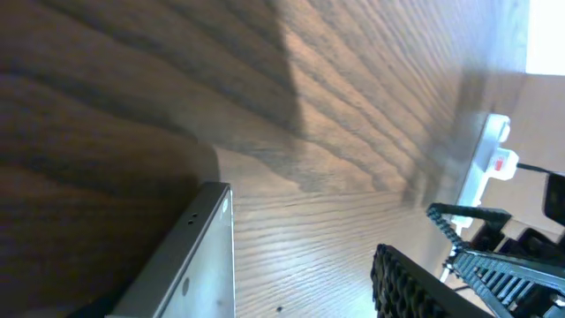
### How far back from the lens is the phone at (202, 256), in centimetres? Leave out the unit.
7.3

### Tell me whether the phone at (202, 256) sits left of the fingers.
yep

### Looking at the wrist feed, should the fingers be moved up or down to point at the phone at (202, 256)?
up

